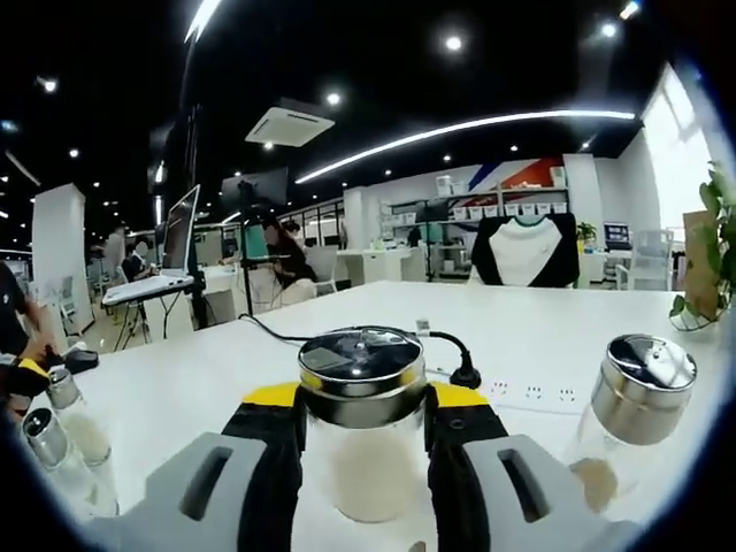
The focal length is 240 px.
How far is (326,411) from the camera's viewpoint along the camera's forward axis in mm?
86

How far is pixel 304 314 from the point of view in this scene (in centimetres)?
59.0

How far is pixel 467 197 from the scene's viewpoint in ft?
14.995

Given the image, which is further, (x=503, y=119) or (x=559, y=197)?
(x=559, y=197)

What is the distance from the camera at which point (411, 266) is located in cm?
387.3

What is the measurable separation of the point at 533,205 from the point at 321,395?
484.7 cm

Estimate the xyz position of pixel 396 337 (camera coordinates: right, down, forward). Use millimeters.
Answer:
(15, 30, 116)

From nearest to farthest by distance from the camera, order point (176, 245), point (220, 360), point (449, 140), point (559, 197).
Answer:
point (220, 360), point (176, 245), point (559, 197), point (449, 140)

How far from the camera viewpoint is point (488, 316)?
1.531ft

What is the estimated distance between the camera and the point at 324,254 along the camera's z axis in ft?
7.853

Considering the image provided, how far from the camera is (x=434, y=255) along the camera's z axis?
469.6 centimetres

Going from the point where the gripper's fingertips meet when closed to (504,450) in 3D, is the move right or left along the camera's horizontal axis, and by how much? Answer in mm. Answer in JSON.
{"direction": "right", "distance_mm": 28}

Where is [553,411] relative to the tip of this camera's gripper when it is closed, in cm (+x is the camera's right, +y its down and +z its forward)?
(17.6, 7.9, 3.1)

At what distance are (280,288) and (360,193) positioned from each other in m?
4.029

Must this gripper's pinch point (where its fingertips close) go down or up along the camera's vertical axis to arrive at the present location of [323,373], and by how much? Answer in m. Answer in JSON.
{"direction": "up", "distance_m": 0.018}

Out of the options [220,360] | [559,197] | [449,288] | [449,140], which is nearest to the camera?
[220,360]

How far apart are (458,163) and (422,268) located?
8.546 feet

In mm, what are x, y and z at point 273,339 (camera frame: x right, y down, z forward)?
(-177, 122, 431)

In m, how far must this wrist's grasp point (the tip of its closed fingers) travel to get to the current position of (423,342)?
0.274

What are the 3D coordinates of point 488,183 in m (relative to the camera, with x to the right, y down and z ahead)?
(2.559, -1.941, 4.356)

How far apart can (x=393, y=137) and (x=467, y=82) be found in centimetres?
193.6

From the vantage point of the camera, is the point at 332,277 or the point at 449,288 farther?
the point at 332,277

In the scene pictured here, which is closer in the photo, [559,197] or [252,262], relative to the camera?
[252,262]

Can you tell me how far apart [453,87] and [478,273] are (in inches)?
116.03

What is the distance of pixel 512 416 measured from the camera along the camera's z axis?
0.173 metres

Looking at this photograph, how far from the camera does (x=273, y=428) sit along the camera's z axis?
6.4 centimetres

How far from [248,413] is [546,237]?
0.947 meters
